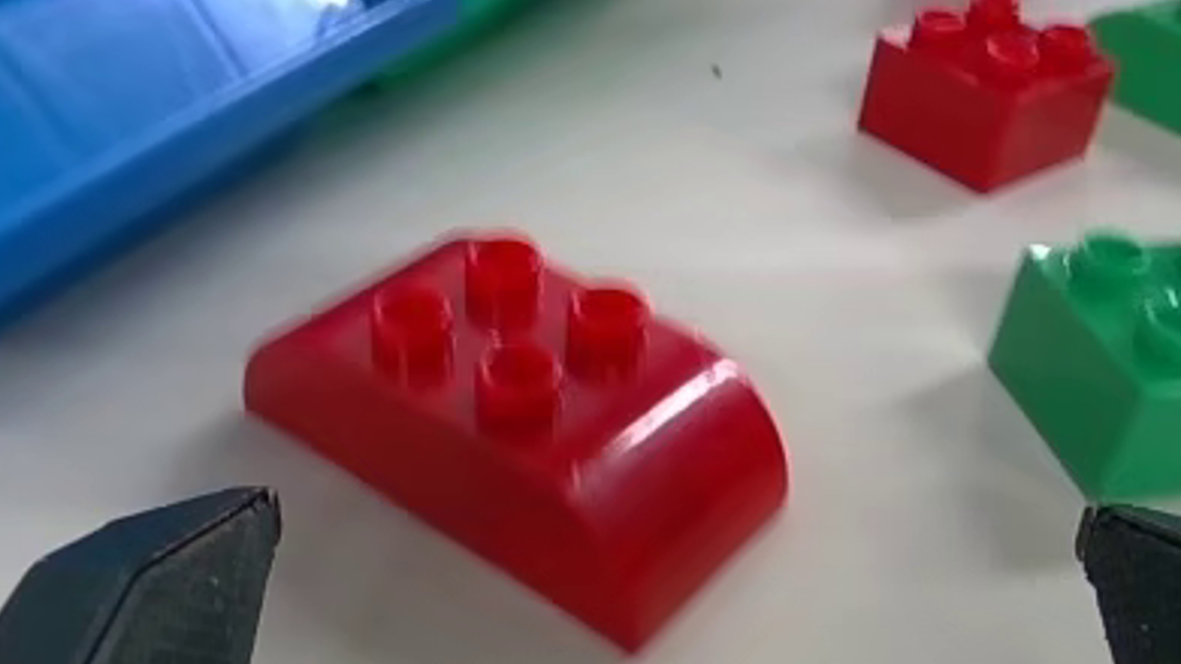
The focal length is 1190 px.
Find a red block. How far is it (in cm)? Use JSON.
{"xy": [563, 430], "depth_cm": 12.7}
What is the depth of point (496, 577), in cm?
13.4
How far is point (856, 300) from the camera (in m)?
0.182
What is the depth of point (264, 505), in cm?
9.9
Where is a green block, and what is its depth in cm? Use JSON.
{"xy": [1167, 369], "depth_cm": 14.1}
